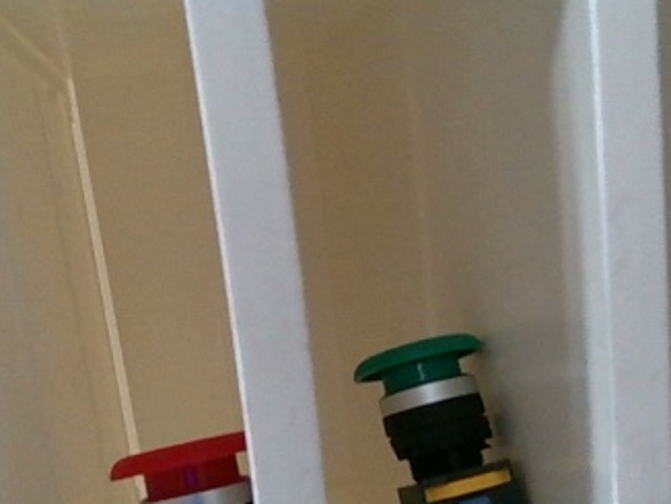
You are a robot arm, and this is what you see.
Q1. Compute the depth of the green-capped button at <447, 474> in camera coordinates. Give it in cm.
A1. Depth: 21.4 centimetres.

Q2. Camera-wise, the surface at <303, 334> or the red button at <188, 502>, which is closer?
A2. The surface at <303, 334>.

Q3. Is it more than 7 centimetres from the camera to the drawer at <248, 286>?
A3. yes

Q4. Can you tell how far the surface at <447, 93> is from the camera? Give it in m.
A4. About 0.225 metres.

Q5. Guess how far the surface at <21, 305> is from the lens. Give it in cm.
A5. Looks like 23.3 centimetres.

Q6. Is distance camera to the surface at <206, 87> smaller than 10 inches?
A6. yes

